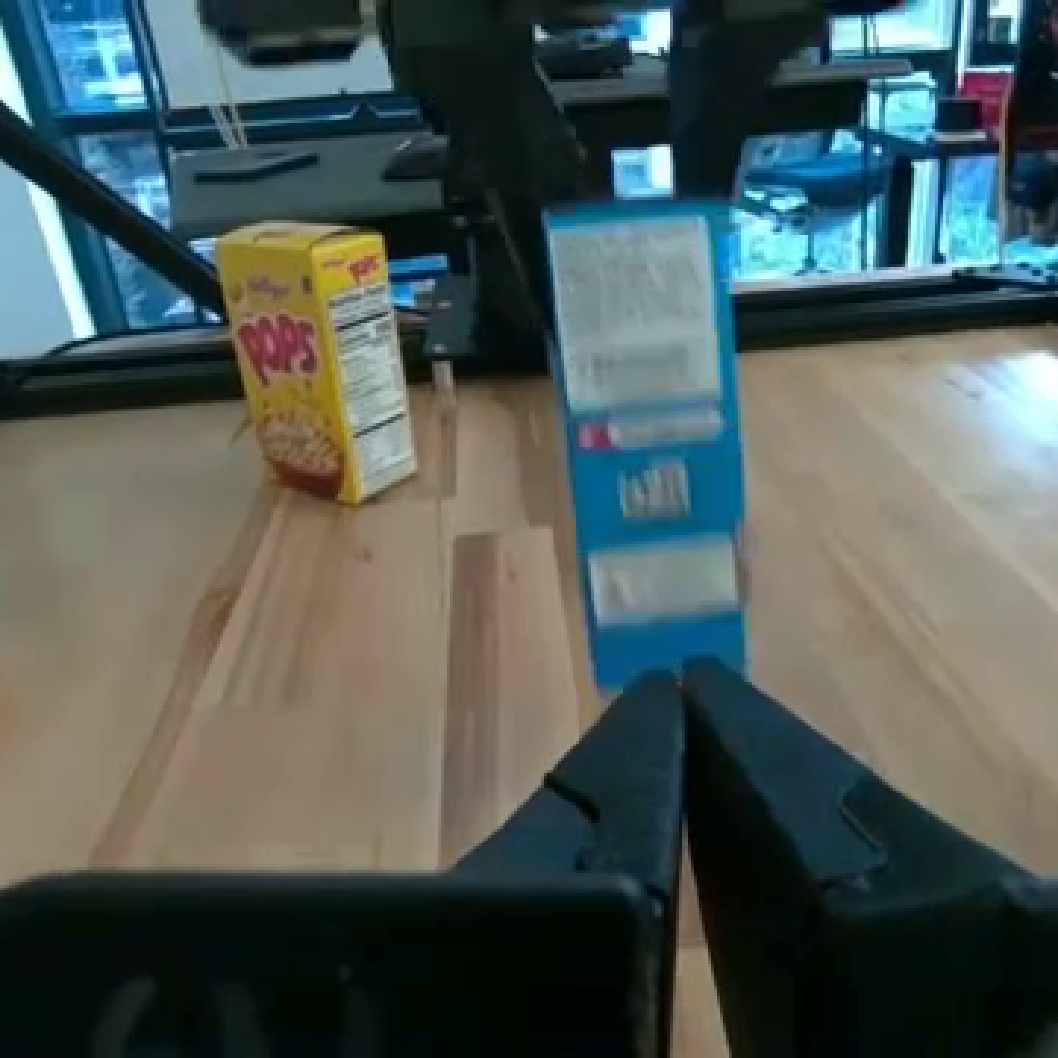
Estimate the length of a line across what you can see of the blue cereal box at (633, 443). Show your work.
True size: about 4.2 cm
Endpoints: (570, 447), (740, 437)
Size in the image = sqrt((740 - 570)^2 + (447 - 437)^2) = 170 px
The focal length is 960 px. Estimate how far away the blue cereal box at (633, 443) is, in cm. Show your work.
Depth = focal length * true size / size in the image = 960 * 4.2 / 170 = 23.7 cm
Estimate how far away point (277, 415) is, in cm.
46.7
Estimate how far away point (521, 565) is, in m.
0.40
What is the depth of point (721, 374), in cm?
22.9
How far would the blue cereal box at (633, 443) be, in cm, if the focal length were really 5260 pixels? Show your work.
Depth = focal length * true size / size in the image = 5260 * 4.2 / 170 = 130.0 cm
